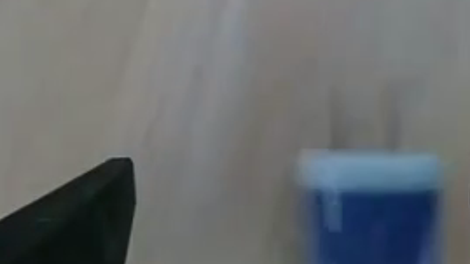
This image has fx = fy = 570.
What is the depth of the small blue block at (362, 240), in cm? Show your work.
Physical size ~ 2.6 cm
Endpoints: (306, 240), (441, 240)
Size in the image = 441 - 306 = 135 px
Depth = focal length * physical size / size in the image = 570 * 2.6 / 135 = 11.0 cm
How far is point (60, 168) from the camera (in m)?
0.14
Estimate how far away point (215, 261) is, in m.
0.14
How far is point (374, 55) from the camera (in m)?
0.14
